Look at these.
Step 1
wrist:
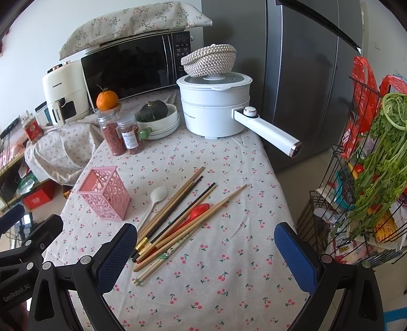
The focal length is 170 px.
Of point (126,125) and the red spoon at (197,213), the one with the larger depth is point (126,125).
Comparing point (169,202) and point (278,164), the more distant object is point (278,164).
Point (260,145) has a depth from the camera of 19in.
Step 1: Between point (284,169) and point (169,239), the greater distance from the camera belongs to point (284,169).
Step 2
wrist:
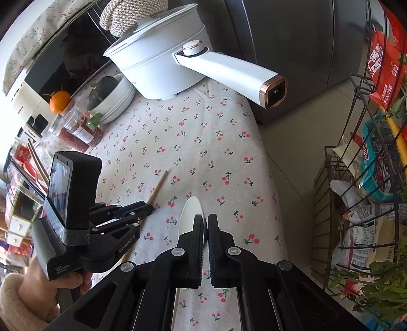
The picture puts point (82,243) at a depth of 4in.
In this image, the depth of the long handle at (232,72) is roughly 7in.
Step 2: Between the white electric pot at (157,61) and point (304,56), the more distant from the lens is point (304,56).
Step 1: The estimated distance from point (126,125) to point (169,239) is 13in.
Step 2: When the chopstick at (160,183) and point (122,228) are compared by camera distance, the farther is the chopstick at (160,183).
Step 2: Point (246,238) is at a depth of 7in.
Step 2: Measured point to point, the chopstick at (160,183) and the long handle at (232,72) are 8in apart.
